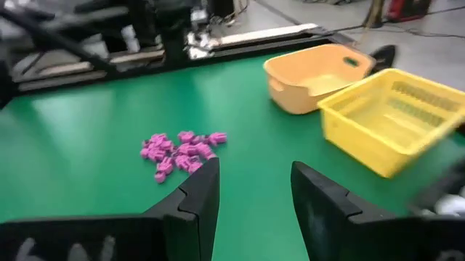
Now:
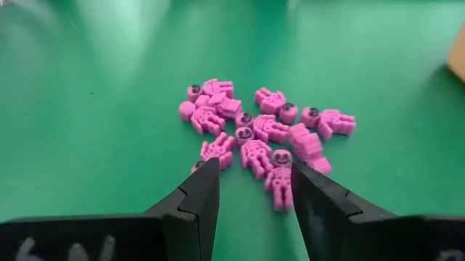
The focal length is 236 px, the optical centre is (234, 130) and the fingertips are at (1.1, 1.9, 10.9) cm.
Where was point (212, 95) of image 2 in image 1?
[156, 142]
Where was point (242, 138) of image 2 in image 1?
[175, 156]
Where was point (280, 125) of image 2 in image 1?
[191, 146]
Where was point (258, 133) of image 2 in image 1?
[182, 152]
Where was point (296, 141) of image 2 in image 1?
[200, 151]
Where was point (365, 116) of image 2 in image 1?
[233, 131]
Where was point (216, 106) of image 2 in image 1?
[159, 146]
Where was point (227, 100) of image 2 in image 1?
[164, 142]
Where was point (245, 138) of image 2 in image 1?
[177, 155]
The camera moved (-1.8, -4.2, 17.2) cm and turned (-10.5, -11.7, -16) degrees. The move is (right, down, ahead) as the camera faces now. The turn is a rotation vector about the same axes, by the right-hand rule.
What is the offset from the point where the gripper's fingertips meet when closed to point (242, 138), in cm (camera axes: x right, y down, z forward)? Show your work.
Match in image 1: (175, 156)
Lens distortion: small
Corrected for the turn = (175, 156) rotated by (10.5, 11.7, 16) degrees = (225, 103)
Disparity in y = 103 − 138 = -35 px
Pixels from centre = 103 − 130 = -27 px
Depth = (focal length × move down − pixels from centre × move ahead) ÷ disparity = (236 × (-4.2) − (-27) × 17.2) ÷ (-35) = (-991.2 − (-464.4)) ÷ (-35) = -526.8 ÷ (-35) = 15.1 cm
Right of the camera = (x − centre x) × depth ÷ focal length = (242 − 234) × 15.1 ÷ 236 = 0.5 cm
Down from the camera = (y − centre y) × depth ÷ focal length = (138 − 130) × 15.1 ÷ 236 = 0.5 cm
Offset = (right, down, depth) − fingertips = (0.5, 0.5, 15.1) − (1.1, 1.9, 10.9) = (-0.6, -1.4, 4.2) cm
Would the fingertips close on that exact spot? no
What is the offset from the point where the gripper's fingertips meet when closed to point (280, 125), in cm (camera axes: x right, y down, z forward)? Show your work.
Match in image 1: (191, 146)
Lens distortion: small
Corrected for the turn = (191, 146) rotated by (10.5, 11.7, 16) degrees = (242, 97)
Disparity in x = 242 − 280 = -38 px
Pixels from centre = 242 − 234 = 8 px
Depth = (focal length × move right − pixels from centre × move ahead) ÷ disparity = (236 × (-1.8) − 8 × 17.2) ÷ (-38) = (-424.8 − 137.6) ÷ (-38) = -562.4 ÷ (-38) = 14.8 cm
Right of the camera = (x − centre x) × depth ÷ focal length = (280 − 234) × 14.8 ÷ 236 = 2.9 cm
Down from the camera = (y − centre y) × depth ÷ focal length = (125 − 130) × 14.8 ÷ 236 = -0.3 cm
Offset = (right, down, depth) − fingertips = (2.9, -0.3, 14.8) − (1.1, 1.9, 10.9) = (1.8, -2.2, 3.9) cm
Would the fingertips close on that exact spot? no
